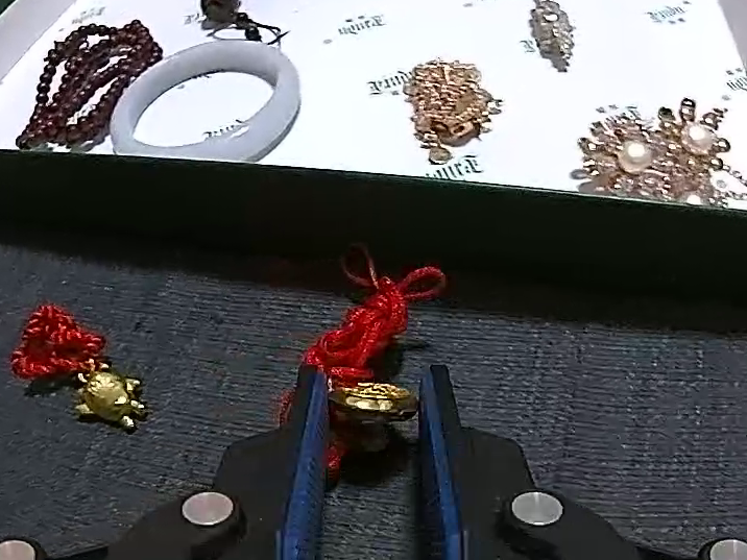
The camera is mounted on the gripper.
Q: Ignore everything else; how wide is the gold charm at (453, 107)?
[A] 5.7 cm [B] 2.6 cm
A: B
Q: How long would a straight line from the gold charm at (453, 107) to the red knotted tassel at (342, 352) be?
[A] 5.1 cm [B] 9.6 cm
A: B
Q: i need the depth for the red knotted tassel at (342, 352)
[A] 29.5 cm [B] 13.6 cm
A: B
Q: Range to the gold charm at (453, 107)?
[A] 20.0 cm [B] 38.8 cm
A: A
